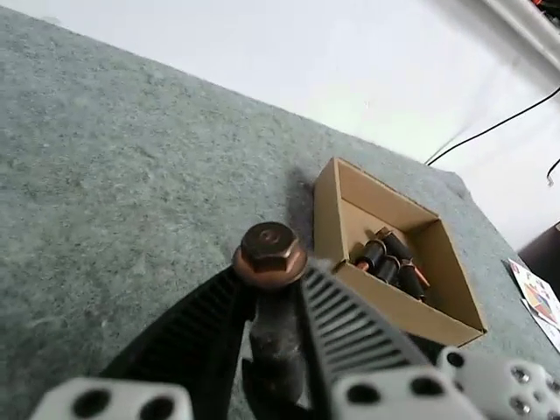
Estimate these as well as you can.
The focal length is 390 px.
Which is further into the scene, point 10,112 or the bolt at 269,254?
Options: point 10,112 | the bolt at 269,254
point 10,112

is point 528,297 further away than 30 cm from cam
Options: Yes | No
Yes

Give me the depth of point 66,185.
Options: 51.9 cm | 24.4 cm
24.4 cm

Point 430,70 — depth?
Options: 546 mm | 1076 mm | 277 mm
546 mm

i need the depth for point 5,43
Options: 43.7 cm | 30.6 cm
30.6 cm

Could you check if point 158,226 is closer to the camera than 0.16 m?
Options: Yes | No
No

